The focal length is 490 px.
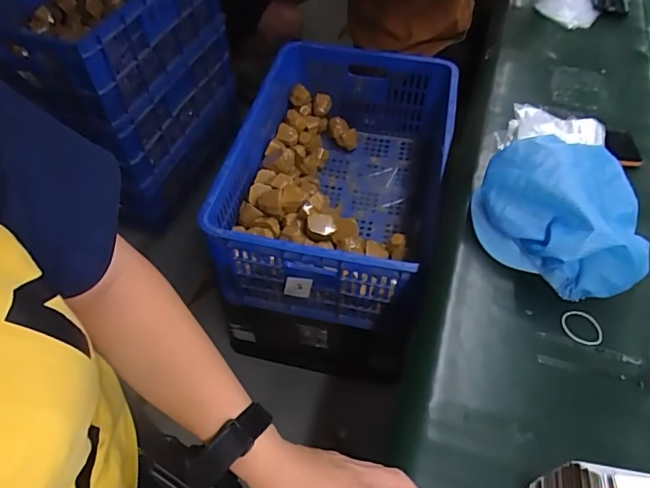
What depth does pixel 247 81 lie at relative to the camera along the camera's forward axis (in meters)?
1.893

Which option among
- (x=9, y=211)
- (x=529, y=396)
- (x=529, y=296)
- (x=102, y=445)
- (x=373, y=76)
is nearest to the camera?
(x=9, y=211)

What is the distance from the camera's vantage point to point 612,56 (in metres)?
0.901

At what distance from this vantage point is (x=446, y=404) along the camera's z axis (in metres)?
0.555

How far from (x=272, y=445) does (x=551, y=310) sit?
415mm

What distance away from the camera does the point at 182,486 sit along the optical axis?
367 mm

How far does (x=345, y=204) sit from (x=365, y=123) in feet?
0.907

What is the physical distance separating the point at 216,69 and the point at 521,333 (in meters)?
1.239

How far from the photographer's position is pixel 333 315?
0.961 meters

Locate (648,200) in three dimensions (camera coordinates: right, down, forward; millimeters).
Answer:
(476, -64, 715)

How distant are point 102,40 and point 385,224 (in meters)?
0.769

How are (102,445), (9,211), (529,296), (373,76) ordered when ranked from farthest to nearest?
(373,76), (529,296), (102,445), (9,211)

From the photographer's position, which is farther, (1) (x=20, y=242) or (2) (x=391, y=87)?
(2) (x=391, y=87)

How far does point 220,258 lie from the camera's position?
889 mm

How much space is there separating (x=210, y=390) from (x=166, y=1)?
1.162 metres

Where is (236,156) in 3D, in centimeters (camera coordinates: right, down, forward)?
(-17.4, -17.1, 95.1)

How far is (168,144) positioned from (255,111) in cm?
51.5

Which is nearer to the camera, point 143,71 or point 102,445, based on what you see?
point 102,445

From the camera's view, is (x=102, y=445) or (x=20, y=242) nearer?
(x=20, y=242)

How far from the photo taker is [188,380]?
0.369 metres

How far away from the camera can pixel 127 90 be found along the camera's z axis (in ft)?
3.830

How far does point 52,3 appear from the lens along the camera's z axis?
1264 millimetres

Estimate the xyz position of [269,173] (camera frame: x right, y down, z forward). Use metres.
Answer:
(-0.118, -0.148, 1.022)
